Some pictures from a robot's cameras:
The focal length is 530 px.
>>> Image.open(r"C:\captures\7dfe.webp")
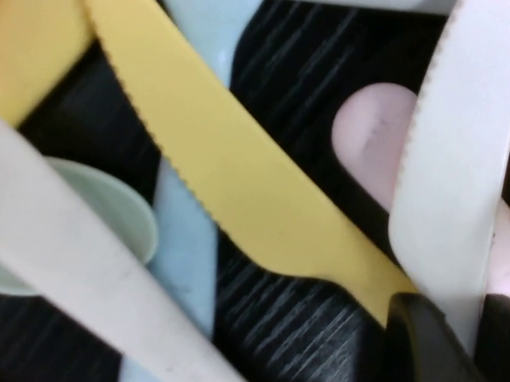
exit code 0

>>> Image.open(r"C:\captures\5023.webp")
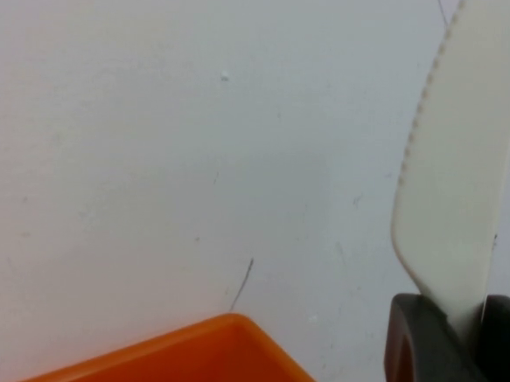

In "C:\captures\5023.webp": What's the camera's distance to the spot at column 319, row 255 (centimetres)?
roughly 28.7cm
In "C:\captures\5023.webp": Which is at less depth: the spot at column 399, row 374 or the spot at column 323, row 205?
the spot at column 399, row 374
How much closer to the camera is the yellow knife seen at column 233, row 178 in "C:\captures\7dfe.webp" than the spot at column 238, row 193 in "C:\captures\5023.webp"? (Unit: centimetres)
12.7cm
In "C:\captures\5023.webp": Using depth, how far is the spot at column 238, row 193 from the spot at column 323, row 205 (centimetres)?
roughly 5.5cm
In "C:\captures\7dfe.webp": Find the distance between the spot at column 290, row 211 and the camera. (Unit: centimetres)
roughly 11.6cm
